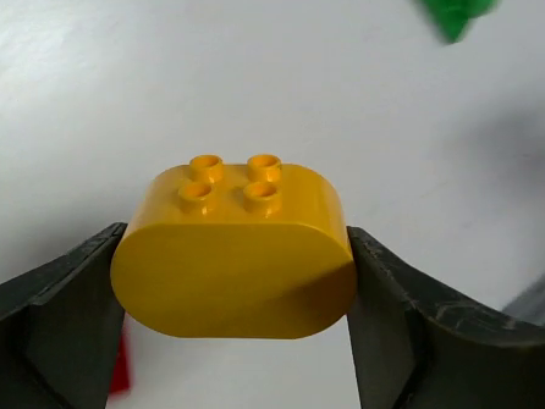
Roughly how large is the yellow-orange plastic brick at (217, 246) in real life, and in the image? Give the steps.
Real size: about 5.6 cm
Edges: (119, 246), (350, 246)
Size in pixels = 350 - 119 = 231 px
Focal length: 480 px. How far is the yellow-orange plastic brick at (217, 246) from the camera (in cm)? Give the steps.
Distance from the camera = focal length * real size / size in pixels = 480 * 5.6 / 231 = 11.6 cm
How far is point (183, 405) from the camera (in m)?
0.317
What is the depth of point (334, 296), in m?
0.121
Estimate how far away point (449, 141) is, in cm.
41.7
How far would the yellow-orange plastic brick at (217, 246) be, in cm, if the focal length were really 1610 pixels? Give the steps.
Distance from the camera = focal length * real size / size in pixels = 1610 * 5.6 / 231 = 39.0 cm
